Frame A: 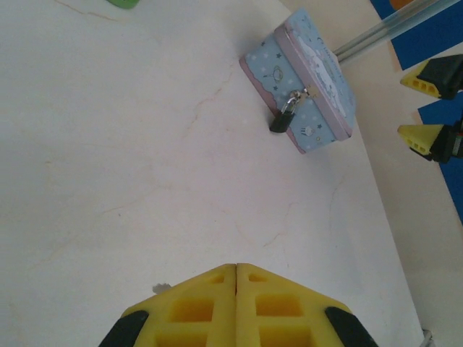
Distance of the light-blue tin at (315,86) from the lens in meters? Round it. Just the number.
0.36
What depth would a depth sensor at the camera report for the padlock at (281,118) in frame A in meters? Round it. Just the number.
0.37
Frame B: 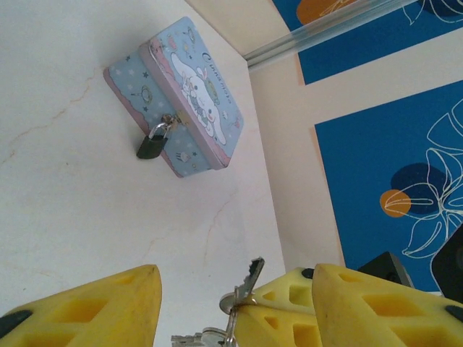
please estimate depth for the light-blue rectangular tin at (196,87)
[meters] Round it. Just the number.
0.35
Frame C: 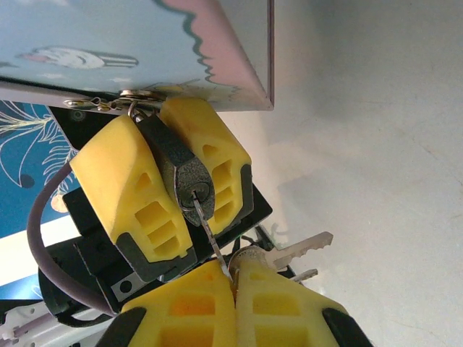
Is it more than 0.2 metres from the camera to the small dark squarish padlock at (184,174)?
No.
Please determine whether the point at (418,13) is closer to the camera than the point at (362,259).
Yes.
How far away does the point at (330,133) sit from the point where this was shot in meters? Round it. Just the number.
0.18
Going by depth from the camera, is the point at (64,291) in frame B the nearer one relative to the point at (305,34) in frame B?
Yes.
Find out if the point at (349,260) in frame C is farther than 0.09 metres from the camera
Yes.
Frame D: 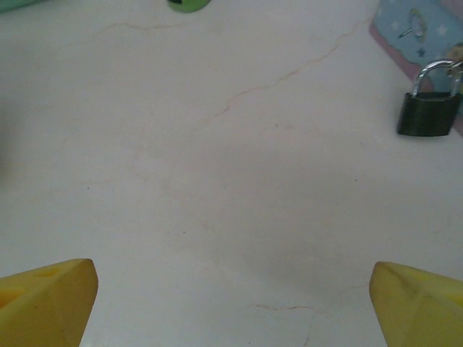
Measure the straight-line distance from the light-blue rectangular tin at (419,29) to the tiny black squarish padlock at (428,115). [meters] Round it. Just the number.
0.06
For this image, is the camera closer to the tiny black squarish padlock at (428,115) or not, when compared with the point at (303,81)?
Yes.
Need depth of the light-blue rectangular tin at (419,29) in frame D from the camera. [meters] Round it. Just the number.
0.19
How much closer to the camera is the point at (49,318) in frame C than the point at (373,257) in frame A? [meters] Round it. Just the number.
0.21
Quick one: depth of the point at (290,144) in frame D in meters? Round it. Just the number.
0.22
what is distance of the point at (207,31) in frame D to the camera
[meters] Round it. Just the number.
0.26
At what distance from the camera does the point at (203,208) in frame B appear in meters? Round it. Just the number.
0.43
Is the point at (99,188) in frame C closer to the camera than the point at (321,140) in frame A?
Yes.
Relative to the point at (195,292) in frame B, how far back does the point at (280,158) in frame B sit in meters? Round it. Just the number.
0.39
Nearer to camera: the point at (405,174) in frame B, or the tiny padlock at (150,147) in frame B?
tiny padlock at (150,147) in frame B
